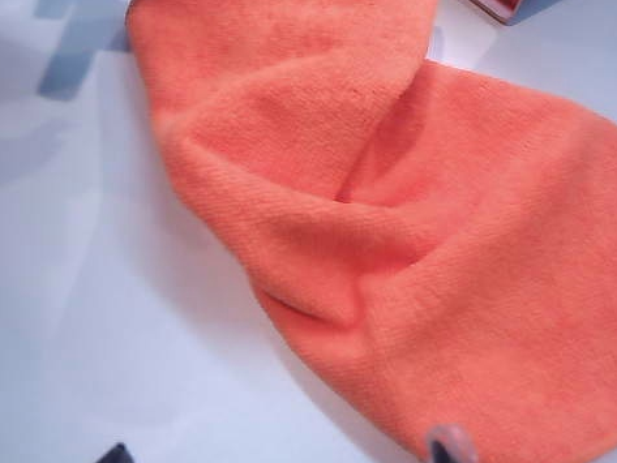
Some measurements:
In this picture, how far from the camera is the spot at (165, 388)? (Unit: cm)
22.3 cm

Tell me the distance from the camera to the spot at (180, 352). (Unit: cm)
22.8 cm

In this picture, how far from the camera is the spot at (423, 382)? (Unit: cm)
19.8 cm

